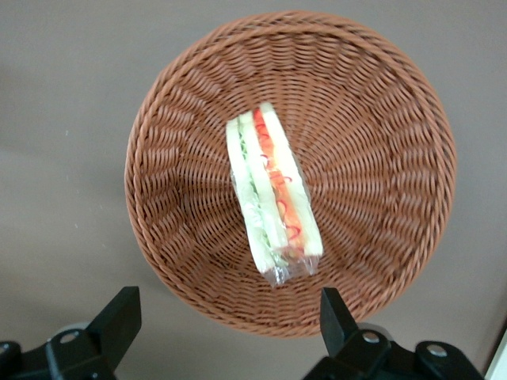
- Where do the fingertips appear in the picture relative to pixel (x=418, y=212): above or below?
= below
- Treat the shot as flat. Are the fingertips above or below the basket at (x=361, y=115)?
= below
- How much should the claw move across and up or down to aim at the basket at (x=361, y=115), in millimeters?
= right by 117 and up by 106
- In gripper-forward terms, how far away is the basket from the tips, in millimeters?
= 157
